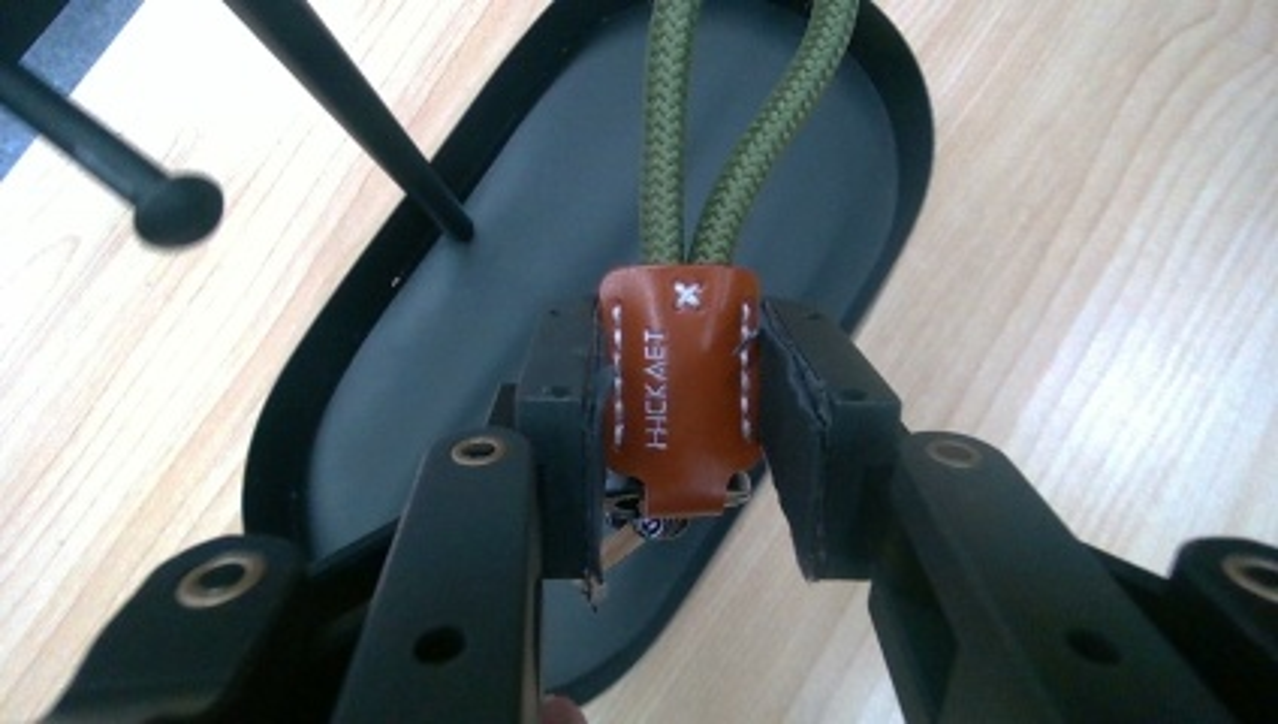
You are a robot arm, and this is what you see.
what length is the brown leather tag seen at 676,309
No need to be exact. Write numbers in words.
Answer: Four centimetres
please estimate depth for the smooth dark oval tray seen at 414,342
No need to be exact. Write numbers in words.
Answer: Twenty-five centimetres
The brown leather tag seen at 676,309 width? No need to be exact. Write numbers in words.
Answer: Two centimetres
